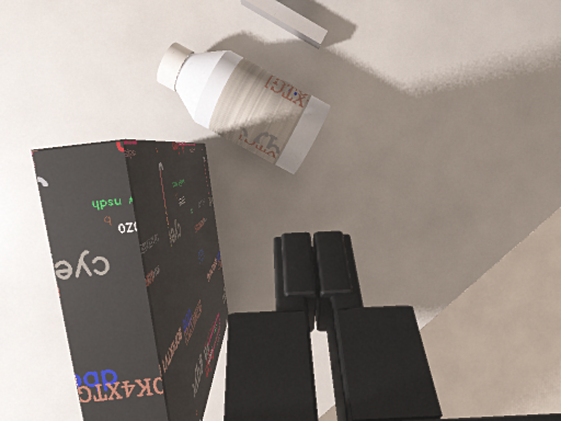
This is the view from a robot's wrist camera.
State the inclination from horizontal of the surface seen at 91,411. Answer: ~0 degrees
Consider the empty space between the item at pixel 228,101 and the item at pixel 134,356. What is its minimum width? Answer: ~1.2 cm
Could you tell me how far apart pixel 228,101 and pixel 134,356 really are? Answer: ~17.4 cm
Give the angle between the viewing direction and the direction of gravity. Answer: ~8 degrees
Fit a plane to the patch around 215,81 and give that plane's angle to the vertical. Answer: ~85 degrees
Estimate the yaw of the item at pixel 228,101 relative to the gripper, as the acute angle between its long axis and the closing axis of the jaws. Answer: ~30 degrees
